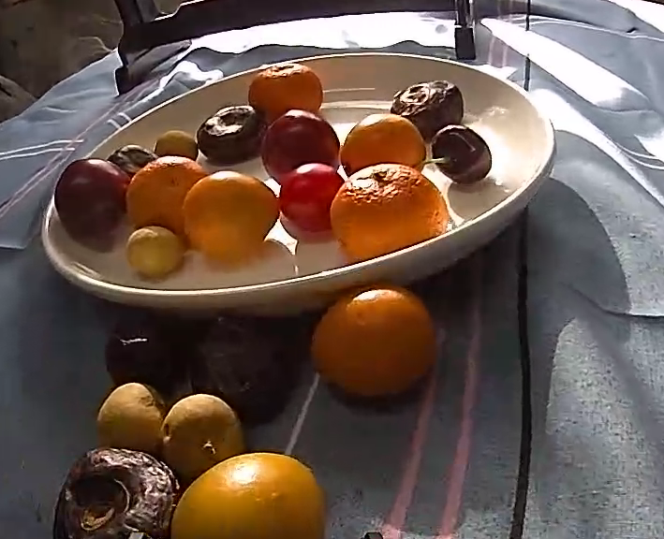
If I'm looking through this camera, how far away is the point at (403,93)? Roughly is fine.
325 mm.
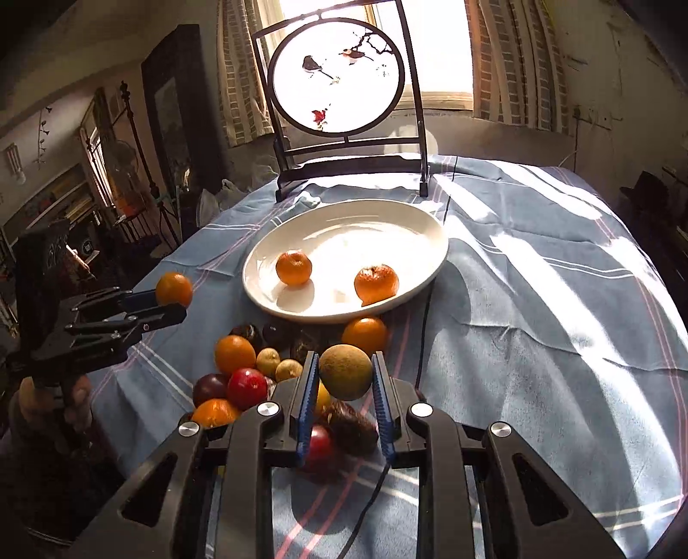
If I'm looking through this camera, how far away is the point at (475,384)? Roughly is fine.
181 mm.
